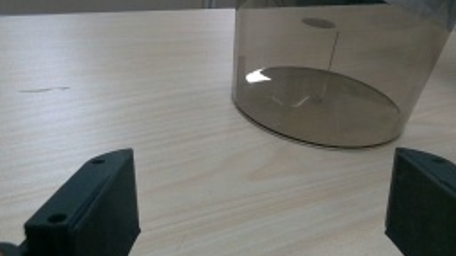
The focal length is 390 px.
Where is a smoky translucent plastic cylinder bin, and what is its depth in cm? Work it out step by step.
Position in the image: (335, 54)
Opposite edges: (236, 40), (444, 40)
Size in pixels = 444 - 236 = 208 px
Real size ≈ 13.5 cm
Distance from the camera = focal length · real size / size in pixels = 390 · 13.5 / 208 = 25.3 cm
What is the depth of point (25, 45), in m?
0.370
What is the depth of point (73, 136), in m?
0.251
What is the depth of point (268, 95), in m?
0.268
